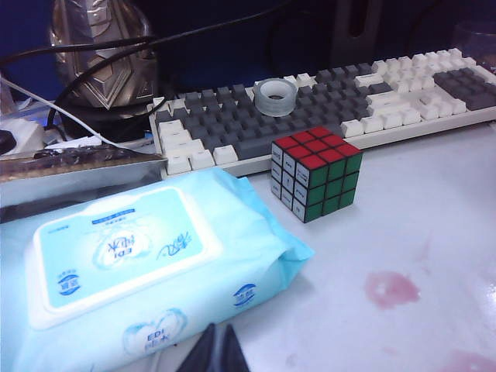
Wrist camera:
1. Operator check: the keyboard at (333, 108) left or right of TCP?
The answer is right.
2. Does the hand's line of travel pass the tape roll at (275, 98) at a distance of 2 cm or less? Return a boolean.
False
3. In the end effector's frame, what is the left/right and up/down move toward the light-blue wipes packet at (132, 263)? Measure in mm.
The gripper should go 63 mm left and 60 mm down.
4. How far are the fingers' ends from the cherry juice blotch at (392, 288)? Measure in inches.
7.7 in.
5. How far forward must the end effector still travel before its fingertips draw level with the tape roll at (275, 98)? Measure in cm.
Looks like 34.6 cm.
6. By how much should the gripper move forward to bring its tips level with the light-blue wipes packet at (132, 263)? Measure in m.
Approx. 0.093 m.
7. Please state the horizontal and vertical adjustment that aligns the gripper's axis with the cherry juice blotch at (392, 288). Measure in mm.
In the end effector's frame, pointing the fingers straight at the cherry juice blotch at (392, 288) calls for a shift of 107 mm right and 108 mm down.
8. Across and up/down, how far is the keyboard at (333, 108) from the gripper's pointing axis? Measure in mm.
The sideways and vertical offset from the gripper's axis to the keyboard at (333, 108) is 95 mm right and 36 mm down.
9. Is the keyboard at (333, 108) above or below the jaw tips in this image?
The keyboard at (333, 108) appears above the jaw tips in the image.
